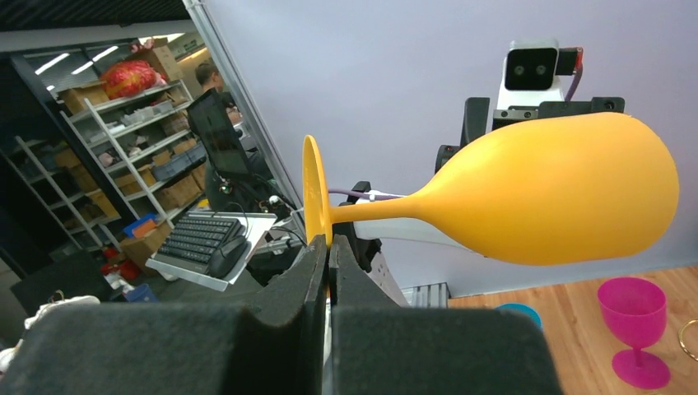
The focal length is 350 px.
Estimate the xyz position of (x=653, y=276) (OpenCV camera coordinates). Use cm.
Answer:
(64.1, 17.0, 72.9)

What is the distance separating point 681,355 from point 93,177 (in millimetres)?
4825

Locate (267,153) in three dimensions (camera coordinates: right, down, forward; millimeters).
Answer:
(-190, -103, 867)

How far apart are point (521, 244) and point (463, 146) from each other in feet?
0.599

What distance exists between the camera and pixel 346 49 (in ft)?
2.391

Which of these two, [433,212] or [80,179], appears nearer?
[433,212]

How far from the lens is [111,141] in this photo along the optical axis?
381.4cm

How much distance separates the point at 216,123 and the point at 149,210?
4.164m

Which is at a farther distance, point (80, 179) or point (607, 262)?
point (80, 179)

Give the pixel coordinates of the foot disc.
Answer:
(313,189)

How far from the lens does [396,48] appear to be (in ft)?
2.317

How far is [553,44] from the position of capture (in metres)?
0.315

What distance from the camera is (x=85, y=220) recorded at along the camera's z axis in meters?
4.176

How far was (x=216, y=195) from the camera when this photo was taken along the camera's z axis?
1590 millimetres

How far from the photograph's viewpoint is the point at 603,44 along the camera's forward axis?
62.4cm

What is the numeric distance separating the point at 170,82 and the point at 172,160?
105.4cm

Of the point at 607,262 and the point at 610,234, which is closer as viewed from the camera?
the point at 610,234

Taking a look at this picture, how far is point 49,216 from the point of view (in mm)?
3992
